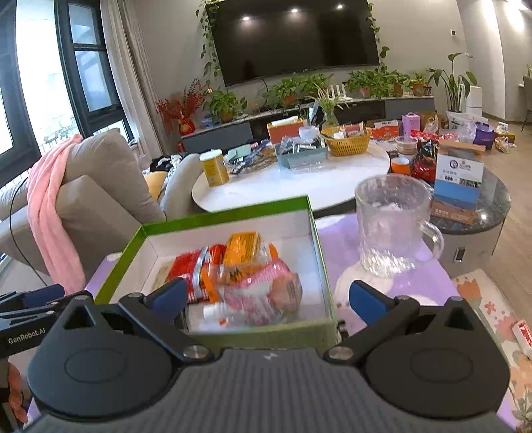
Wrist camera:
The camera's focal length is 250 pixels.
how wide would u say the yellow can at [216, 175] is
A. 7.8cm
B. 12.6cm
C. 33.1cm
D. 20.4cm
A
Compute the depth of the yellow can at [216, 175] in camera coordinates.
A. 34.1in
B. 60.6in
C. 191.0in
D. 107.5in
A
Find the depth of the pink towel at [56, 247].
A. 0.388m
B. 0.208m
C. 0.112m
A
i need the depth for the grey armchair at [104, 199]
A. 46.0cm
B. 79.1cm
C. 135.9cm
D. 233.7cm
A
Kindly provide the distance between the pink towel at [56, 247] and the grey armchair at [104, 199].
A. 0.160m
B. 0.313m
A
